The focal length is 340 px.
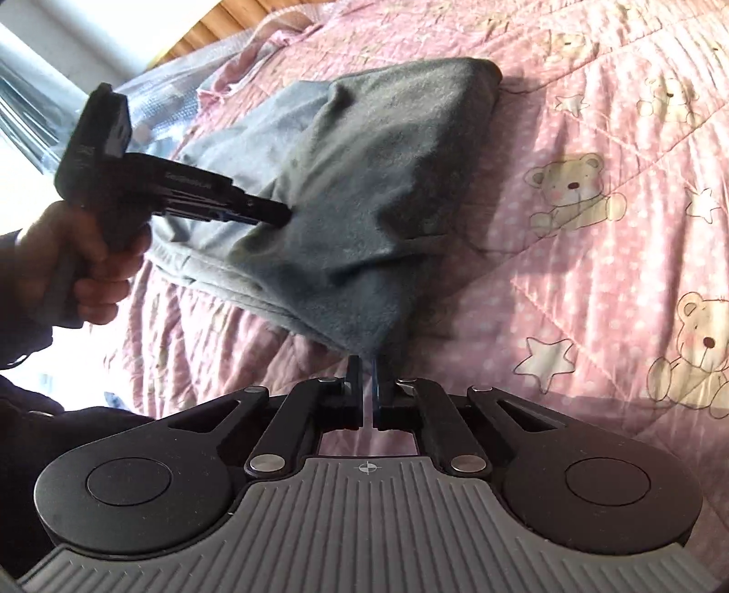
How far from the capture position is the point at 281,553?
0.038m

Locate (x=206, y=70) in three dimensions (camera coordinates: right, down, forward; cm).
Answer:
(-44.3, -59.8, 67.7)

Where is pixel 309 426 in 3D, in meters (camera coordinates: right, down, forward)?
(-0.015, 0.032, 0.076)

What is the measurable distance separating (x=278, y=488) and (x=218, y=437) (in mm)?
22

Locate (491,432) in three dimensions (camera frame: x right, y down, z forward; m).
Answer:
(0.029, 0.033, 0.074)

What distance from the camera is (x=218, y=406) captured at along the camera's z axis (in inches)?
3.16

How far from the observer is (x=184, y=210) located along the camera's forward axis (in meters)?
0.222

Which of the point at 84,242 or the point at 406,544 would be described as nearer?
the point at 406,544

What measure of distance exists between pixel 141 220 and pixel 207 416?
0.200 meters

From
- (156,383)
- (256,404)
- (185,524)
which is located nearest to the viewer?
(185,524)

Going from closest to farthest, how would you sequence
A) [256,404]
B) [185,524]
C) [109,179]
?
[185,524], [256,404], [109,179]

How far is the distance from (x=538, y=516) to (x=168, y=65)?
1.168 meters

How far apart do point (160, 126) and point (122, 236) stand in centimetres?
91.9

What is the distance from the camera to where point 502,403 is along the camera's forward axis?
83mm

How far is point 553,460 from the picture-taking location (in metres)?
0.057

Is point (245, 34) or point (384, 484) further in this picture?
point (245, 34)

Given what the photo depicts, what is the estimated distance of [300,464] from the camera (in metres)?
0.061

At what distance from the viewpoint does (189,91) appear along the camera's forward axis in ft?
2.363

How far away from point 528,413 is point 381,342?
0.076 metres

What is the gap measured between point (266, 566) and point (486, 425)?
0.060 metres

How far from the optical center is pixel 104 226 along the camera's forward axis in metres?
0.184

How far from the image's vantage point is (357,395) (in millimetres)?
98
